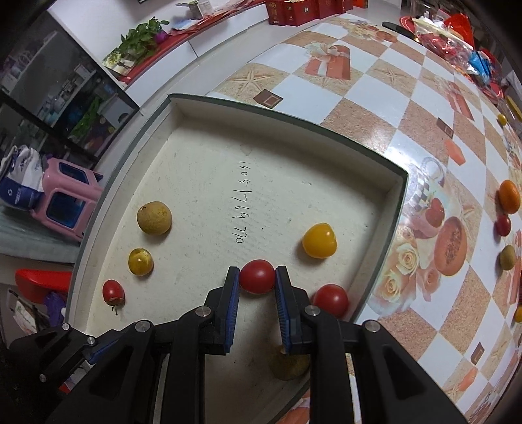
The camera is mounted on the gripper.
grip width for the yellow tomato @ column 319, row 243 - 2.0 cm.
distance between the yellowish fruit @ column 155, row 217 and the red cherry tomato @ column 258, row 274 - 8.3 cm.
